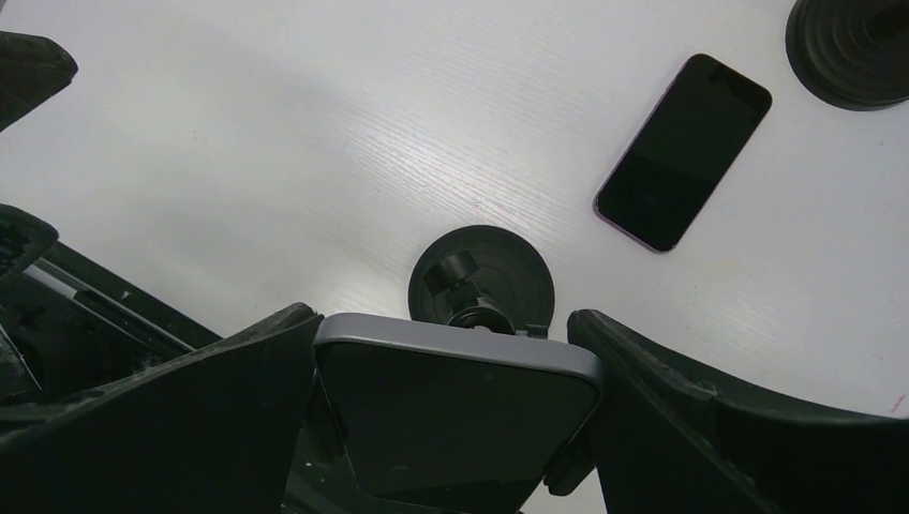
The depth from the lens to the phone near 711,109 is 348 mm.
